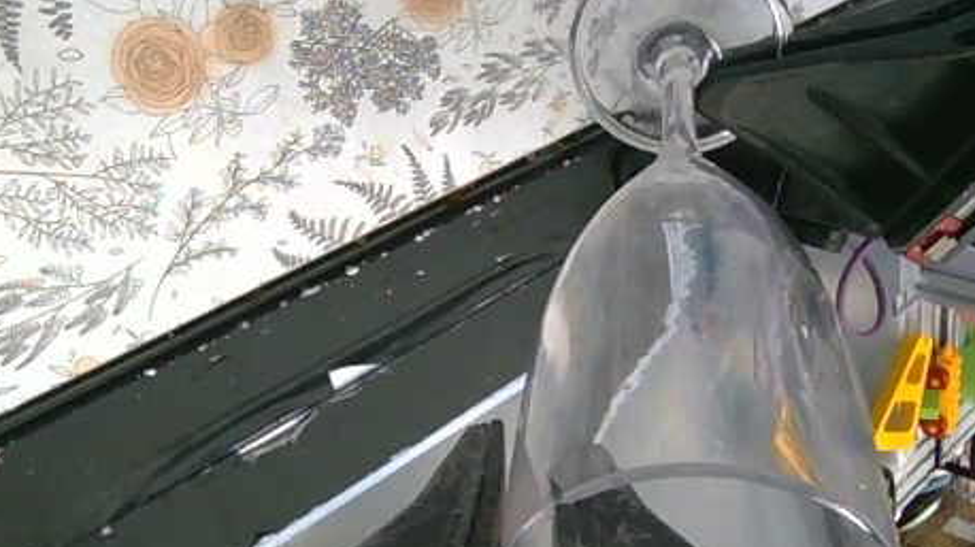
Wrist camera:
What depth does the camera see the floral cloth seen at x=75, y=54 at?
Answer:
The floral cloth sits about 37.1 cm away.
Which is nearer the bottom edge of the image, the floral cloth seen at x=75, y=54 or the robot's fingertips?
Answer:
The robot's fingertips are nearer the bottom of the image than the floral cloth seen at x=75, y=54.
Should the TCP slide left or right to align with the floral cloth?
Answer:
Left, no doubt.
